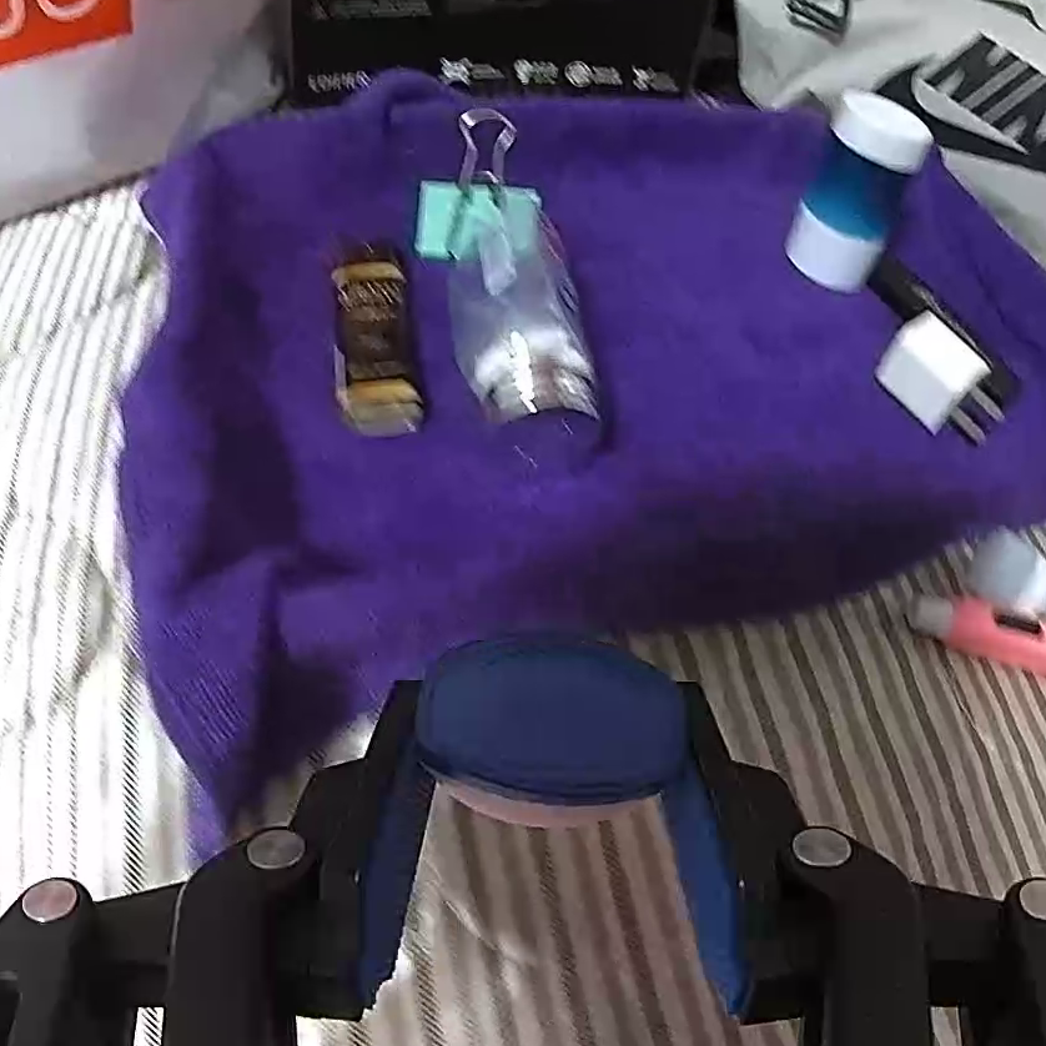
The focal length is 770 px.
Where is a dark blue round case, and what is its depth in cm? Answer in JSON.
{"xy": [552, 720], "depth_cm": 9.1}
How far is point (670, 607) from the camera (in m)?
0.180
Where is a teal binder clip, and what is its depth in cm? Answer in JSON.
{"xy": [464, 210], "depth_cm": 25.0}
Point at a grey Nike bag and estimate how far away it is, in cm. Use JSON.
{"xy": [1045, 104], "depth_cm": 27.0}
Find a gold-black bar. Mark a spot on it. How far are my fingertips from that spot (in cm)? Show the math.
Where the fingertips would meet: at (543, 706), depth ≈ 13.1 cm
Gold-black bar: at (373, 336), depth ≈ 22.0 cm
Forward = object depth - fingertip depth = 22.0 - 13.1 = 8.9 cm
Right of the fingertips ≈ -5.1 cm
Down from the fingertips ≈ -8.5 cm
Distance = √(forward² + right² + down²) = √(8.9² + (-5.1)² + (-8.5)²) = 13.3 cm
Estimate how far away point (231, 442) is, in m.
0.178
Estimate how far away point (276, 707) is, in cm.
14.3
